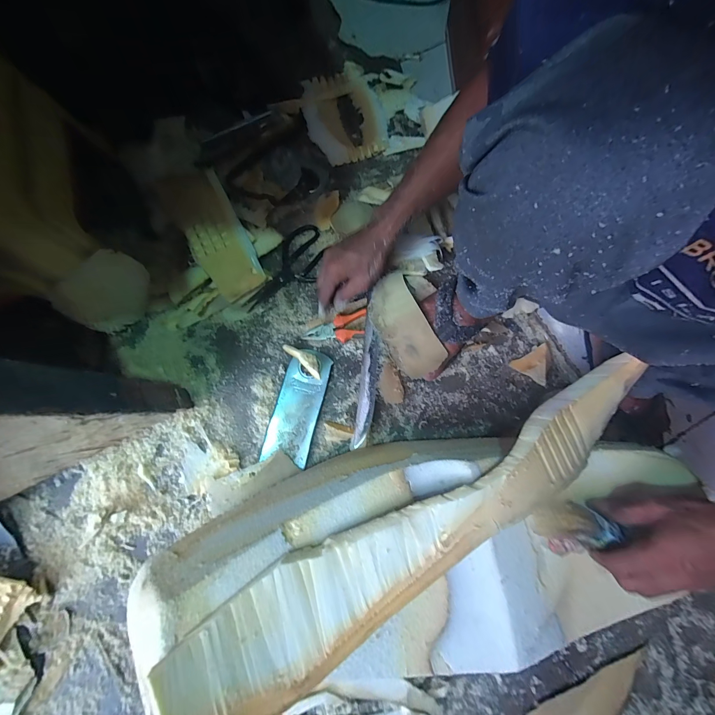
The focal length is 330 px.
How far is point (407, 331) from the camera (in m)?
0.545
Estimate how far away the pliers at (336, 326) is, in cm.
56.9
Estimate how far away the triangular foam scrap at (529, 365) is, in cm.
56.7
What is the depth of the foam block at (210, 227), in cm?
57.1
